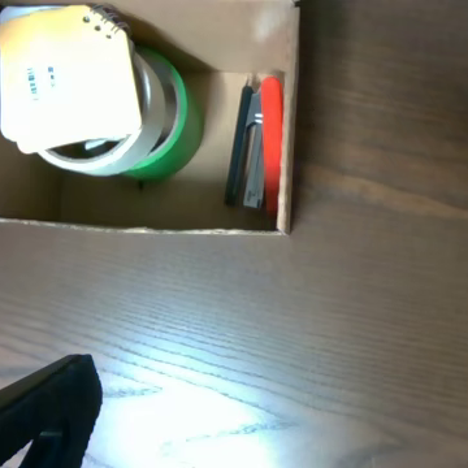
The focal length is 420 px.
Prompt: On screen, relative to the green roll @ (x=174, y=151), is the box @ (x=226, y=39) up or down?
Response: up

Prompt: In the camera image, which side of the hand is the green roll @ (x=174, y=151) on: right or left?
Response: left

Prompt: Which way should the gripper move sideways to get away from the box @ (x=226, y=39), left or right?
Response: right

